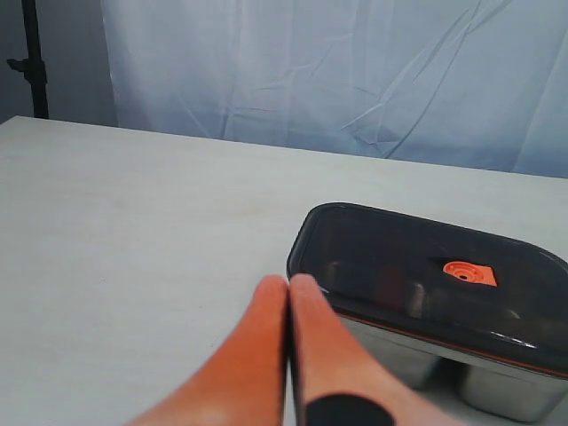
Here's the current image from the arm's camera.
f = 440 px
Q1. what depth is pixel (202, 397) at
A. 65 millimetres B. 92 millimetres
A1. A.

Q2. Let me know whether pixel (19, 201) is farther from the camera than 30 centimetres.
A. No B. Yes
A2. B.

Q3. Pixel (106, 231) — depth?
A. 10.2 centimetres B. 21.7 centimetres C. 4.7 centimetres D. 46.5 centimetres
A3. D.

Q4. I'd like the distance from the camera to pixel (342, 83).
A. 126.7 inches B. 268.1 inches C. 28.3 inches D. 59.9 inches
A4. C.

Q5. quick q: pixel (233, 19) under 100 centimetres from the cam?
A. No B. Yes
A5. B.

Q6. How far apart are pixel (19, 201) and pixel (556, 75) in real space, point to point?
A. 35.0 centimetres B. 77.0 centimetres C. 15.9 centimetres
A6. B.

